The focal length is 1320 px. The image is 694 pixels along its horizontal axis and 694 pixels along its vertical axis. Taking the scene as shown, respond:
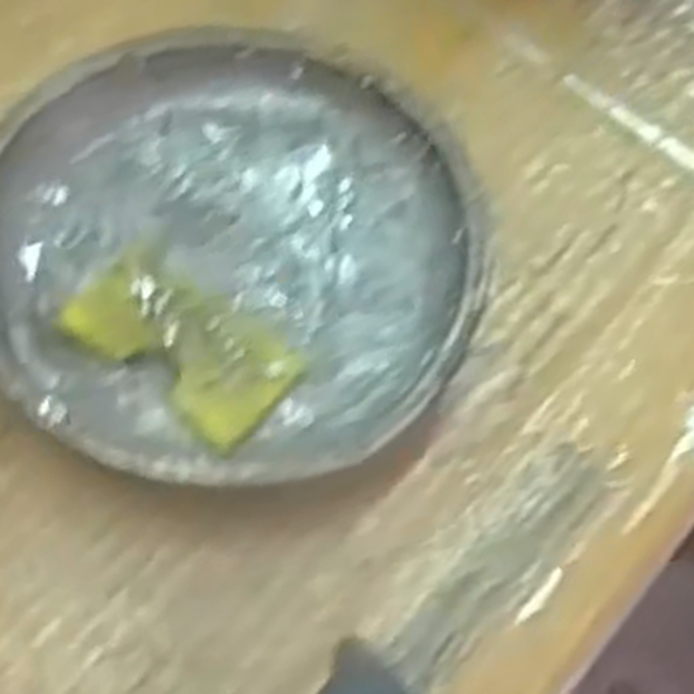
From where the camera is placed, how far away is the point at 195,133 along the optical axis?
0.40 meters

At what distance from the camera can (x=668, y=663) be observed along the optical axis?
3.675ft

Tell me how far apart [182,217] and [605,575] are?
0.15 m

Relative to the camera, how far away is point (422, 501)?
1.167ft

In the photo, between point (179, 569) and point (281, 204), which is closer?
point (179, 569)

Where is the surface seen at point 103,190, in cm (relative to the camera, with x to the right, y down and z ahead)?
(-7.3, -4.6, 38.5)

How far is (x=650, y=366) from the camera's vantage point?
1.255 ft

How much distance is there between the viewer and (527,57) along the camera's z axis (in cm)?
43.0

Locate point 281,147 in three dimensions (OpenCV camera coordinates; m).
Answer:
(-0.020, -0.060, 0.395)

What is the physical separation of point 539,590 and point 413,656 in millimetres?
38

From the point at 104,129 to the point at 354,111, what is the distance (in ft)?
0.25

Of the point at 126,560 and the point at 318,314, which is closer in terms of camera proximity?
the point at 126,560

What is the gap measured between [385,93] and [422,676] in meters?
0.17

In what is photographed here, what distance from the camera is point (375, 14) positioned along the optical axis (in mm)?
433

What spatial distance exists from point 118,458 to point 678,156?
205 mm

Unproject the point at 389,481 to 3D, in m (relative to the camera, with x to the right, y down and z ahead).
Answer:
(0.011, 0.036, 0.357)

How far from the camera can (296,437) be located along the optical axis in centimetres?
34.7

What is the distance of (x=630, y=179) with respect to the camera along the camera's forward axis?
0.41 m

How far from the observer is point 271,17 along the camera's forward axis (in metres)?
0.43

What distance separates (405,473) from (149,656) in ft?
0.27
